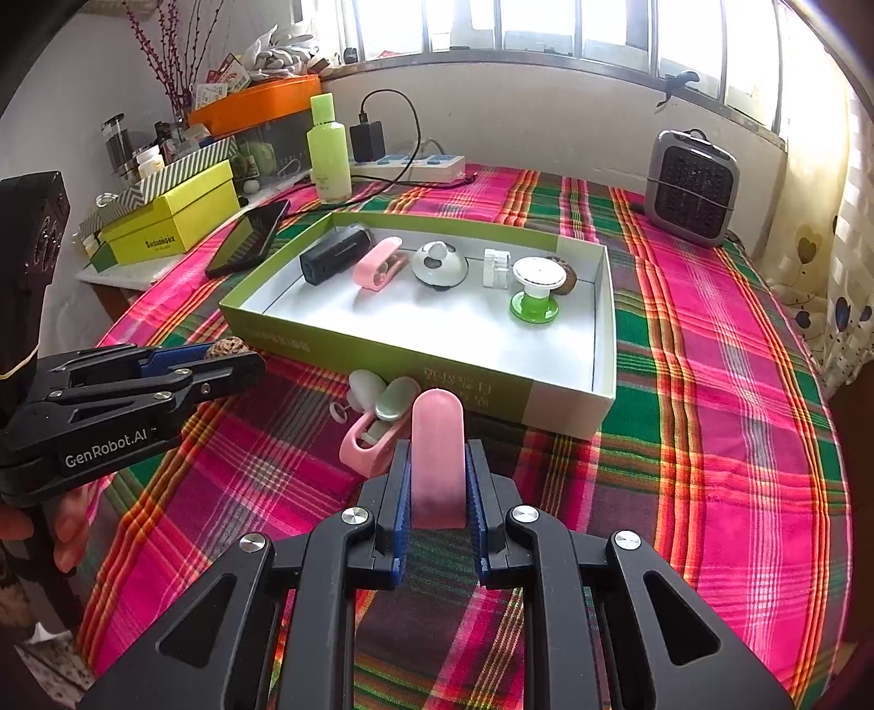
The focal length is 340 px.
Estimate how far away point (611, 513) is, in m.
0.13
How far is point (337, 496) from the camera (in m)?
0.14
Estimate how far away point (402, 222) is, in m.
0.26
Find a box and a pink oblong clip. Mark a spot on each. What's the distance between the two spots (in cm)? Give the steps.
Box: pixel (550, 390), depth ≈ 13.7 cm
Pink oblong clip: pixel (381, 262), depth ≈ 23.3 cm
Offset across the image ≈ 12.3 cm
Depth offset = 23.3 - 13.7 = 9.6 cm
Distance = sqrt(offset across the image^2 + depth offset^2) = sqrt(12.3^2 + 9.6^2) = 15.6 cm
